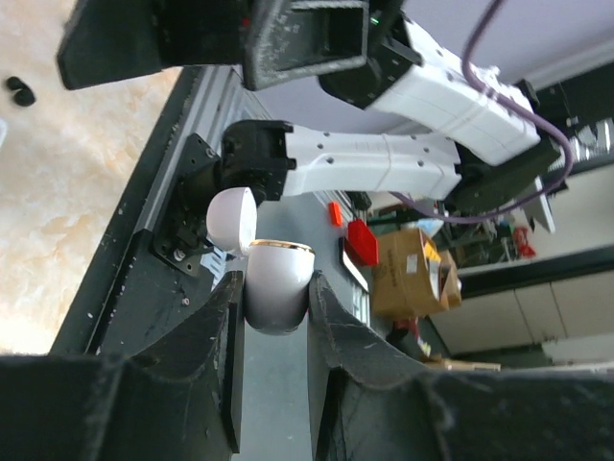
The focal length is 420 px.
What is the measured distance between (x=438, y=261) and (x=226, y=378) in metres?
3.617

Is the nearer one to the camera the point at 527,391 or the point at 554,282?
the point at 527,391

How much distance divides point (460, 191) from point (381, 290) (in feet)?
9.506

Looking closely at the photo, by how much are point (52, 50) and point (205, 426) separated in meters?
0.462

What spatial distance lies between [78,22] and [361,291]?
84.4cm

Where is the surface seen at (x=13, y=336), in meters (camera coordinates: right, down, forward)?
(-0.223, 0.081, 0.296)

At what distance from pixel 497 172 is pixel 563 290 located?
14.622 ft

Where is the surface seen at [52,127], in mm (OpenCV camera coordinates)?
(-243, -98, 374)

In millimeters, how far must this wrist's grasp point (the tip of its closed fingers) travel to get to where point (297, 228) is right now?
608

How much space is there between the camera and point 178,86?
1.881 ft

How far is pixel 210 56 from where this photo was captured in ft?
0.678

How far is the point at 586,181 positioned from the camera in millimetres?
4738

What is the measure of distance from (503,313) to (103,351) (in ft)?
15.428

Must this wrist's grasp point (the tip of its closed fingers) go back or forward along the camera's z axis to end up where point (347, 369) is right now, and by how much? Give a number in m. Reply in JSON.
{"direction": "back", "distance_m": 0.077}

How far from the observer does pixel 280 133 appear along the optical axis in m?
0.443

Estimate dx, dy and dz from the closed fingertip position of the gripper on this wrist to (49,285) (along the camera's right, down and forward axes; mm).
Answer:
(-205, 27, 182)

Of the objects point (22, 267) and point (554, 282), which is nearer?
point (22, 267)

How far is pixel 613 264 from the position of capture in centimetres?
397.6

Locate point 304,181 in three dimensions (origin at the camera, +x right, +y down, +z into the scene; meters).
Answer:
(-0.004, -0.052, 0.444)

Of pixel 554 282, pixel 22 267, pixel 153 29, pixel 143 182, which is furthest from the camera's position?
pixel 554 282

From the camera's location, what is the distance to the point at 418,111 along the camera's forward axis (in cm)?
36.4

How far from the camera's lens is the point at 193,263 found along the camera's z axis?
1.570 ft

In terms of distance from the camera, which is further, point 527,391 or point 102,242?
point 102,242

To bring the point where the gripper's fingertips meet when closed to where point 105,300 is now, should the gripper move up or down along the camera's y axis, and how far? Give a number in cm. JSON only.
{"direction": "down", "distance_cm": 4.8}

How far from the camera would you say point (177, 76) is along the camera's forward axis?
57.8cm

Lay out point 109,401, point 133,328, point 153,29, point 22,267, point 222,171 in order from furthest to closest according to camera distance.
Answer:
point 222,171 > point 133,328 > point 22,267 > point 153,29 > point 109,401

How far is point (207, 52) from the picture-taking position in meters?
0.206
